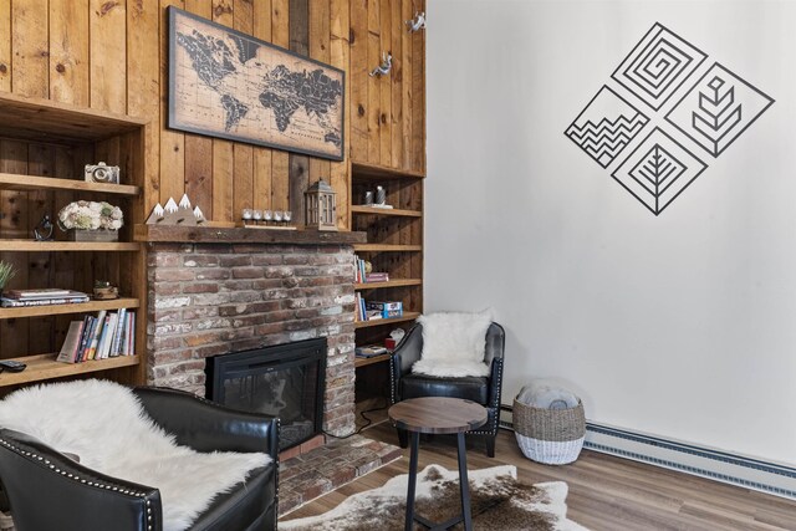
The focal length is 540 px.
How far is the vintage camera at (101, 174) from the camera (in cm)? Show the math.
Edge pixels: (83, 171), (120, 173)
Actual size ≈ 17.3 cm
Apparent size = sqrt((120 - 83)^2 + (173 - 171)^2) = 37 px
Distance from the camera = focal length * actual size / apparent size = 540 * 17.3 / 37 = 252.5 cm
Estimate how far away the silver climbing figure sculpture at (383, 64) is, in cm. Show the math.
Edge pixels: (390, 52), (372, 76)
Actual size ≈ 22.5 cm
Apparent size = sqrt((390 - 372)^2 + (76 - 52)^2) = 30 px
Distance from the camera = focal length * actual size / apparent size = 540 * 22.5 / 30 = 405.0 cm
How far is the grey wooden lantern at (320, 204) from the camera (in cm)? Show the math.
Edge pixels: (320, 178), (321, 229)
Actual size ≈ 31.6 cm
Apparent size = sqrt((321 - 320)^2 + (229 - 178)^2) = 51 px
Distance from the camera = focal length * actual size / apparent size = 540 * 31.6 / 51 = 334.6 cm
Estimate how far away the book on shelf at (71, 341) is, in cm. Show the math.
Edge pixels: (75, 320), (65, 363)
Actual size ≈ 20.1 cm
Apparent size = sqrt((75 - 65)^2 + (363 - 320)^2) = 44 px
Distance from the camera = focal length * actual size / apparent size = 540 * 20.1 / 44 = 246.7 cm
